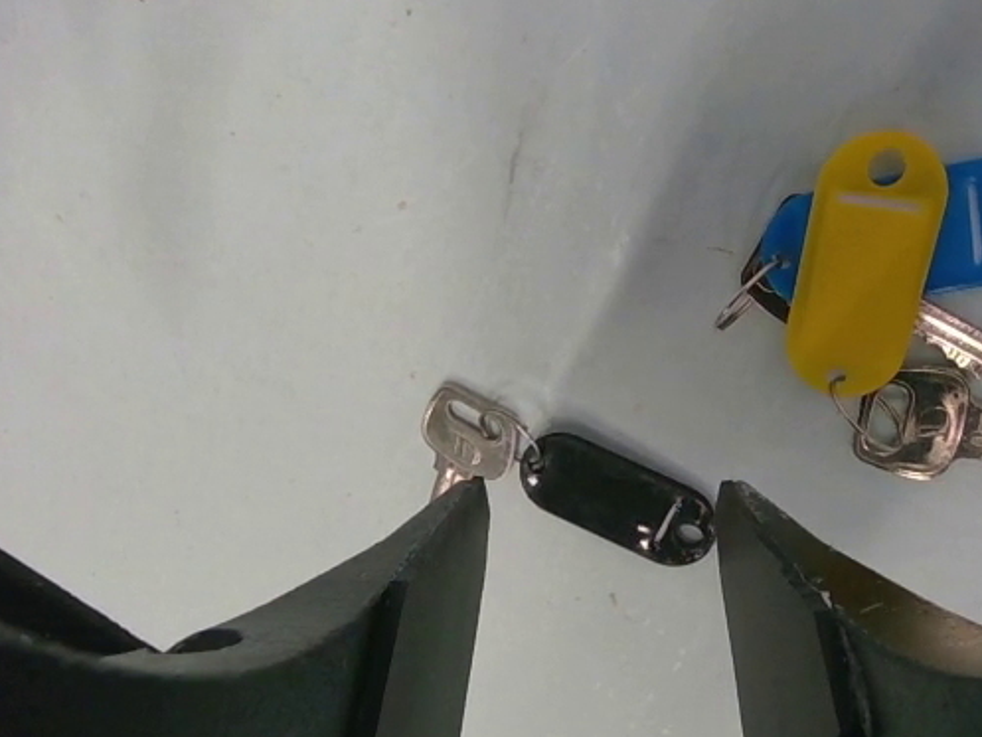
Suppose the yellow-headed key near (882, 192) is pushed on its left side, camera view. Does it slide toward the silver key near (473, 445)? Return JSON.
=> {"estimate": "no"}
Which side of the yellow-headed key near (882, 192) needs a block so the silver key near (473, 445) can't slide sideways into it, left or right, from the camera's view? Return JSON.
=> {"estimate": "left"}
